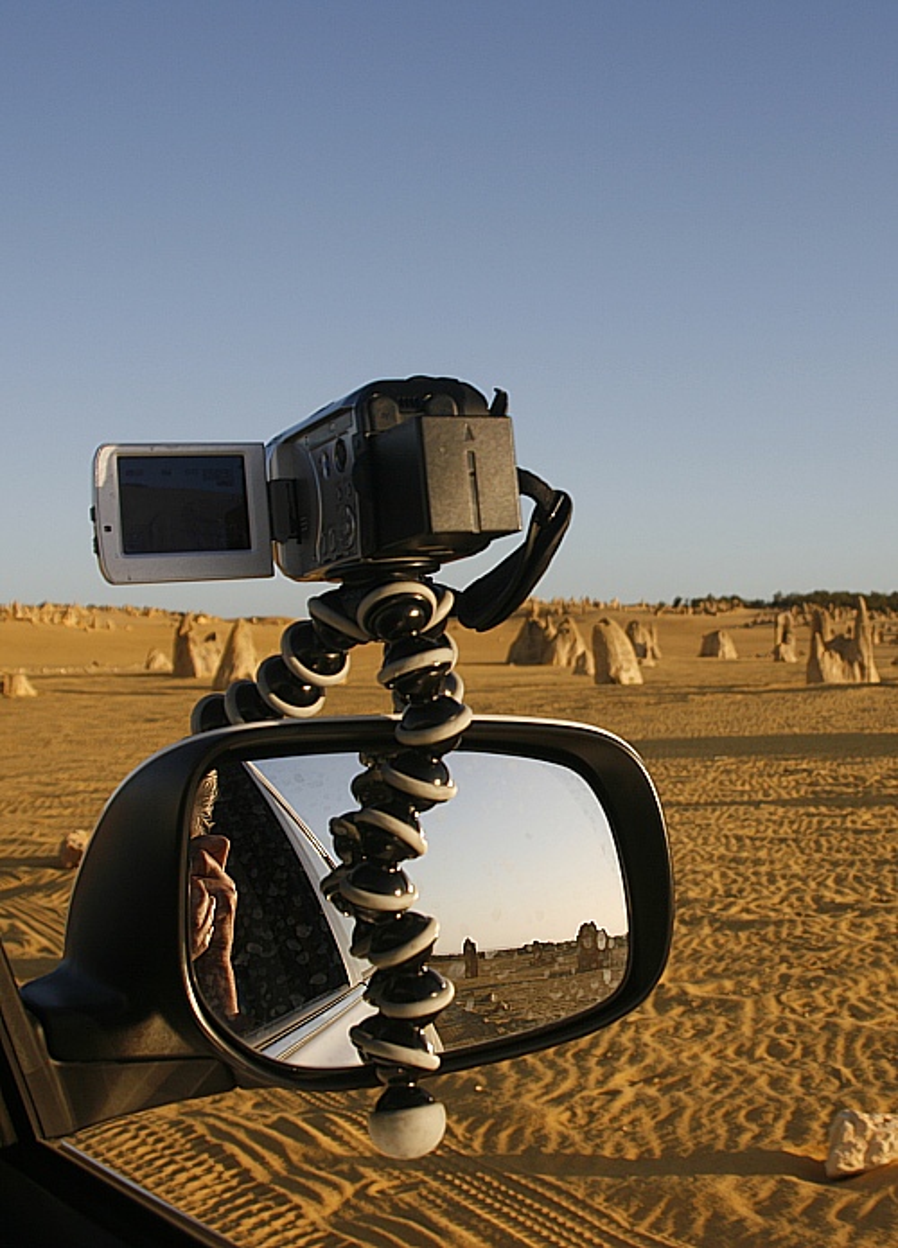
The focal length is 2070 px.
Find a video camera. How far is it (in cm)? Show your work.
Pixel: (315, 492)
Opposite edges: (96, 528), (512, 460)
Apparent span = sqrt((512 - 96)^2 + (528 - 460)^2) = 422 px
Physical span: about 15.9 cm
Depth = focal length * physical span / apparent span = 2070 * 15.9 / 422 = 78.0 cm
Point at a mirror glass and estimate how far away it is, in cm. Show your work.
Pixel: (467, 880)
Opposite edges: (191, 909), (622, 895)
Apparent span = sqrt((622 - 191)^2 + (909 - 895)^2) = 431 px
Physical span: about 17.9 cm
Depth = focal length * physical span / apparent span = 2070 * 17.9 / 431 = 86.0 cm
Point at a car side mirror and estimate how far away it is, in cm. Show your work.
Pixel: (291, 954)
Opposite edges: (22, 992), (663, 846)
Apparent span = sqrt((663 - 22)^2 + (992 - 846)^2) = 657 px
Physical span: about 27.0 cm
Depth = focal length * physical span / apparent span = 2070 * 27.0 / 657 = 85.1 cm
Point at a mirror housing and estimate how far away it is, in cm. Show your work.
Pixel: (146, 938)
Opposite edges: (22, 997), (658, 808)
Apparent span = sqrt((658 - 22)^2 + (997 - 808)^2) = 663 px
Physical span: about 25.9 cm
Depth = focal length * physical span / apparent span = 2070 * 25.9 / 663 = 80.9 cm
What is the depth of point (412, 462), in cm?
72.1
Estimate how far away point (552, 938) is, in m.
0.91
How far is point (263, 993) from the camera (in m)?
0.84
